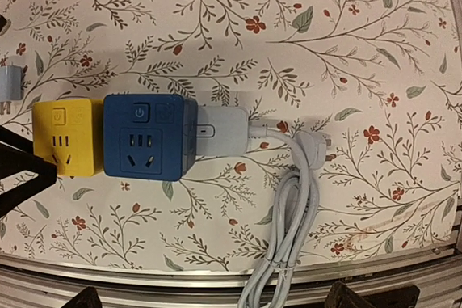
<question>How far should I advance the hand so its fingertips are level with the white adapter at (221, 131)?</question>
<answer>around 17.2 centimetres</answer>
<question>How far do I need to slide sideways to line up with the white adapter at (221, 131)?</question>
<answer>1.0 centimetres to the right</answer>
